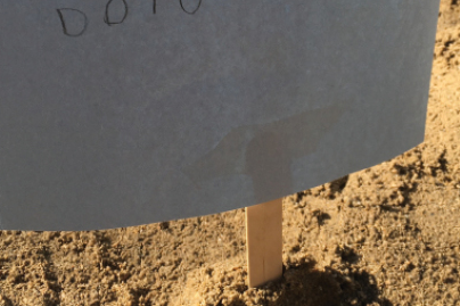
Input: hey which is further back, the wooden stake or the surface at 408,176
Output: the surface at 408,176
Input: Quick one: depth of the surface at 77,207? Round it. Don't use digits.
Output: forty-one centimetres
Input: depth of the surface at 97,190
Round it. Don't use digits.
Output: forty-one centimetres
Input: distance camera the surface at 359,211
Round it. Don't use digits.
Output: fifty-seven centimetres
